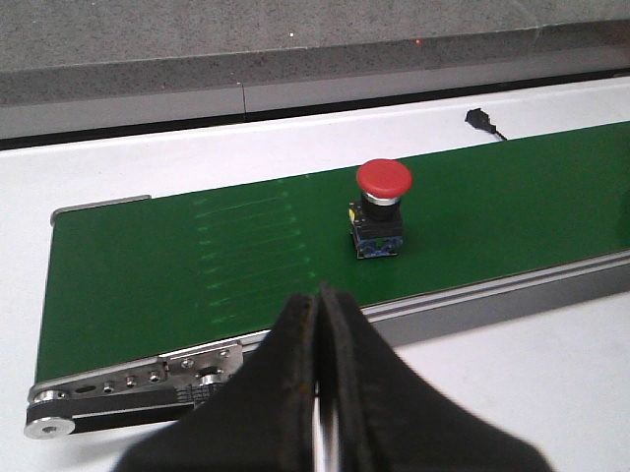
To grasp the red button, the gripper must open about 3.6 cm.
